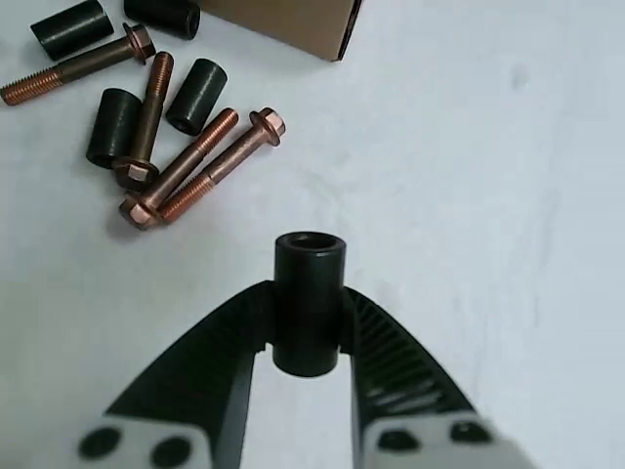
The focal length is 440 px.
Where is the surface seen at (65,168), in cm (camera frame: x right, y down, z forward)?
(-12.0, -3.1, 20.8)

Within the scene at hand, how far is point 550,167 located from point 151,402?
24.0cm

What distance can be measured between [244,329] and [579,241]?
203 mm

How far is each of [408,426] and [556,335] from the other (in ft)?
0.57

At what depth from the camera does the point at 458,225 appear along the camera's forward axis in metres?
0.23

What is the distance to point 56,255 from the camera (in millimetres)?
197

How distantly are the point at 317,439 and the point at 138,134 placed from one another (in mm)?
161

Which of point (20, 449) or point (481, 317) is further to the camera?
point (481, 317)

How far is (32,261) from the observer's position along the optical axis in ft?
0.64

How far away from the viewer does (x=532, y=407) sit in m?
0.21

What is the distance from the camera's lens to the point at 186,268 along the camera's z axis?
20.4 centimetres

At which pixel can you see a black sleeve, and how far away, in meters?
(310,294), 0.124 meters

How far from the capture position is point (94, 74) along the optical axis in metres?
0.22

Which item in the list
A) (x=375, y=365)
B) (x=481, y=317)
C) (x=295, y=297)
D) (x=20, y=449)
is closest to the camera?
(x=375, y=365)

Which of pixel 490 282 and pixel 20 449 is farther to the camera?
pixel 490 282

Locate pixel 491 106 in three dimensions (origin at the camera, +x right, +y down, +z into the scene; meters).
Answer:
(0.099, -0.073, 0.254)

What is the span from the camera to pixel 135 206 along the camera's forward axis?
7.58 inches

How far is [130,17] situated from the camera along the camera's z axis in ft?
0.76
